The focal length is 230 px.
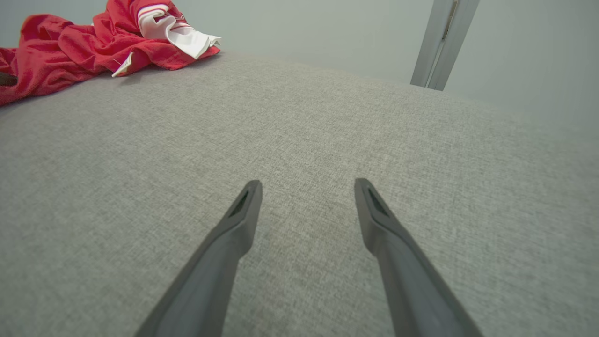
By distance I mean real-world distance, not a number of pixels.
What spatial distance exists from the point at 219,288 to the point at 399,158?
0.429 ft

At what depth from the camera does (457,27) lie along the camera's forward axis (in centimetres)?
44.8

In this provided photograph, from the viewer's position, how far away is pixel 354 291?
9.4 cm

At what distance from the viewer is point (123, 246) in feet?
0.360

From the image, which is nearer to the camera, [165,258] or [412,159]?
[165,258]

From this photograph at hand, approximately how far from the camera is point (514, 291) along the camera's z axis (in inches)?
3.60

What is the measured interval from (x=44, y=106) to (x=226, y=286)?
30.9 cm

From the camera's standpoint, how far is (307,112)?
0.657 feet

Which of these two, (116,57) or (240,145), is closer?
(240,145)

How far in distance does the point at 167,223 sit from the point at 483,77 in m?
0.612

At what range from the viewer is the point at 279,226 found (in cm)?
11.6

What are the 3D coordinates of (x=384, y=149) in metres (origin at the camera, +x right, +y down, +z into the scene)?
(0.059, -0.012, 0.160)

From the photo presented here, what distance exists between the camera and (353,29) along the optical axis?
54.8cm

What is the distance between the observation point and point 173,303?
0.054 meters

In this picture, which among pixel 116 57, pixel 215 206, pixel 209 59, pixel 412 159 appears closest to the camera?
pixel 215 206

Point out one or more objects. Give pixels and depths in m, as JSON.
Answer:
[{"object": "garment", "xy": [70, 51], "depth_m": 0.262}, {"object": "grey metal post", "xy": [442, 42], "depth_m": 0.474}]

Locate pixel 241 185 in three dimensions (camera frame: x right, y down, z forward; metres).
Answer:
(-0.034, 0.011, 0.136)

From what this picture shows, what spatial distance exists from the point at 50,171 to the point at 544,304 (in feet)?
0.928
